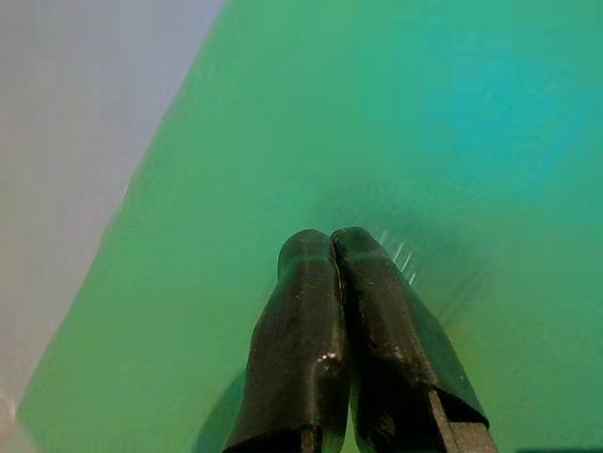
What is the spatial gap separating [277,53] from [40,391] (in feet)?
0.622

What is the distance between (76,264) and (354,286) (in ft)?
0.502

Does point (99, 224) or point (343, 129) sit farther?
point (99, 224)

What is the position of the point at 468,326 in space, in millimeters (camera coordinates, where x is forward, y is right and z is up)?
(116, 51, -32)

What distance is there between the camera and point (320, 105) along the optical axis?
13.2 cm

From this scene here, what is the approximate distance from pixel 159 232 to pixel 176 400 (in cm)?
6.8

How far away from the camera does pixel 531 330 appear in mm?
111

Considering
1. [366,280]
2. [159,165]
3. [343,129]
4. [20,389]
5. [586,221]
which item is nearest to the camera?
[366,280]

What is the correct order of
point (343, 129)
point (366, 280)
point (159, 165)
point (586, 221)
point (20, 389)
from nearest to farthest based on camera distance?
point (366, 280)
point (586, 221)
point (343, 129)
point (159, 165)
point (20, 389)

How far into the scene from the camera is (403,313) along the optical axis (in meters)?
0.063

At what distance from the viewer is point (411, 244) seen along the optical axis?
122mm

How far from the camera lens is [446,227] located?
0.389 ft

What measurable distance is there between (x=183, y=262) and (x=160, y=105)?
0.065m

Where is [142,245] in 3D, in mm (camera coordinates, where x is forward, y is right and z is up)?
(161, -67, -10)

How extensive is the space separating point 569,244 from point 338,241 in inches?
2.66

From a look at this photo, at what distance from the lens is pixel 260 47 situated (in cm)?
14.0

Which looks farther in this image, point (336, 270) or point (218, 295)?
point (218, 295)

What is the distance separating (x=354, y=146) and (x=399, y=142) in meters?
0.015

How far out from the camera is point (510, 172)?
11.2 centimetres

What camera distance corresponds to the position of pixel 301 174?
13.5 centimetres

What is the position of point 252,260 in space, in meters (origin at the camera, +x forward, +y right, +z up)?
(0.141, -0.018, -0.014)

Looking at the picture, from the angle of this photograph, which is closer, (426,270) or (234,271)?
(426,270)

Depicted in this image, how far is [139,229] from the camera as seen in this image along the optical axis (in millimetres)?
161
